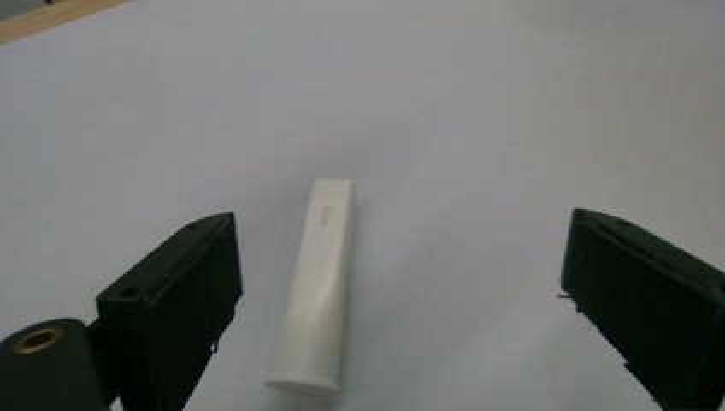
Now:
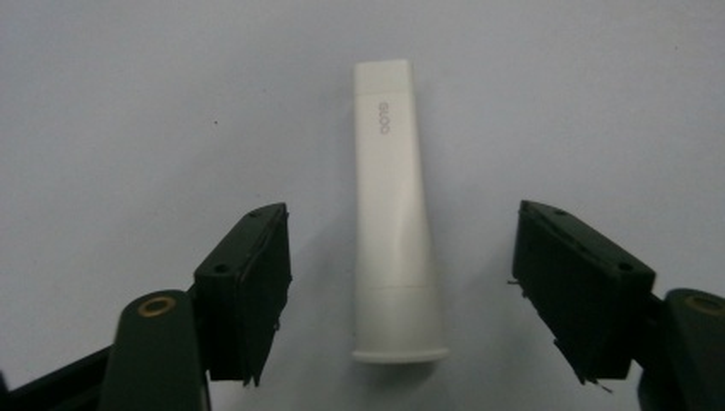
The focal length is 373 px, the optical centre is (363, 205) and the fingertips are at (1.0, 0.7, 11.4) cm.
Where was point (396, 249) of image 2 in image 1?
[317, 306]
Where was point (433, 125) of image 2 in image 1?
[368, 228]
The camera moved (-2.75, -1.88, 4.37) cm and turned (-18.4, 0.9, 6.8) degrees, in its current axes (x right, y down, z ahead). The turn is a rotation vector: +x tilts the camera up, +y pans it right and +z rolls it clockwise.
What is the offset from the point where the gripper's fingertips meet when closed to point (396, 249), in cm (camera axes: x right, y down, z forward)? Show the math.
In image 1: (317, 306)
Lens distortion: small
With the camera's turn undone = (317, 306) rotated by (18.4, -0.9, -6.8) degrees = (318, 189)
Shift in x = 318 − 396 = -78 px
Pixels from centre = 318 − 363 = -45 px
Depth = (focal length × move right − pixels from centre × move ahead) / shift = (373 × (-2.75) − (-45) × 4.37) / (-78) = (-1025.75 − (-196.65)) / (-78) = -829.1 / (-78) = 10.6 cm
Right of the camera = (x − centre x) × depth / focal length = (396 − 363) × 10.6 / 373 = 0.9 cm
Down from the camera = (y − centre y) × depth / focal length = (249 − 205) × 10.6 / 373 = 1.3 cm
From the fingertips = (right, down, depth) − fingertips = (0.9, 1.3, 10.6) − (1.0, 0.7, 11.4) = (-0.1, 0.6, -0.8) cm
Is that point where the fingertips would close? yes
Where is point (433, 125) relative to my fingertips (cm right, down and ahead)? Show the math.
In image 1: (368, 228)
Lens distortion: small
With the camera's turn undone = (368, 228) rotated by (18.4, -0.9, -6.8) degrees = (358, 106)
Shift in x = 358 − 433 = -75 px
Pixels from centre = 358 − 363 = -5 px
Depth = (focal length × move right − pixels from centre × move ahead) / shift = (373 × (-2.75) − (-5) × 4.37) / (-75) = (-1025.75 − (-21.85)) / (-75) = -1003.9 / (-75) = 13.4 cm
Right of the camera = (x − centre x) × depth / focal length = (433 − 363) × 13.4 / 373 = 2.5 cm
Down from the camera = (y − centre y) × depth / focal length = (125 − 205) × 13.4 / 373 = -2.9 cm
From the fingertips = (right, down, depth) − fingertips = (2.5, -2.9, 13.4) − (1.0, 0.7, 11.4) = (1.5, -3.6, 2.0) cm
Is that point where the fingertips would close? no
